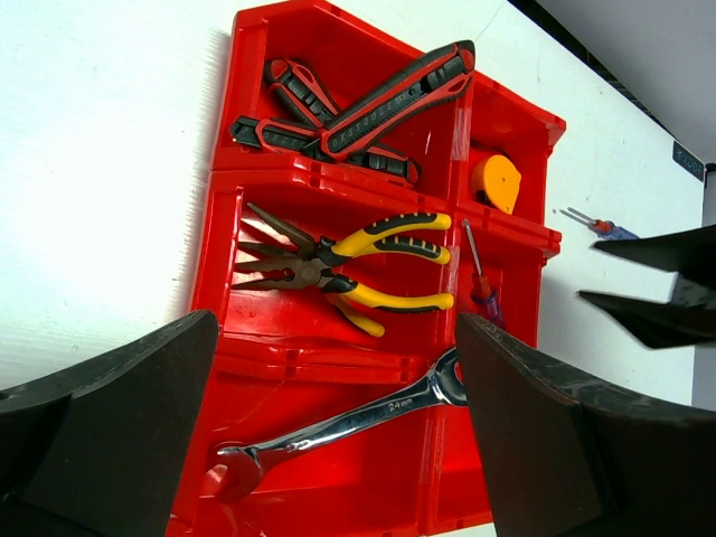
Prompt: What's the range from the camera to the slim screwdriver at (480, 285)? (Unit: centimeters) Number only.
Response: 39

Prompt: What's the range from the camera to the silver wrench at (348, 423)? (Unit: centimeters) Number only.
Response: 31

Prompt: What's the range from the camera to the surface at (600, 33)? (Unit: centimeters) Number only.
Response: 58

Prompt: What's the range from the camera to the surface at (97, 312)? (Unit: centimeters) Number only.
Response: 29

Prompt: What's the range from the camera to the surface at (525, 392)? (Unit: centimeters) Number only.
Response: 9

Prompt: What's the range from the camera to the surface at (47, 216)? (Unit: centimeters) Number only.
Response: 28

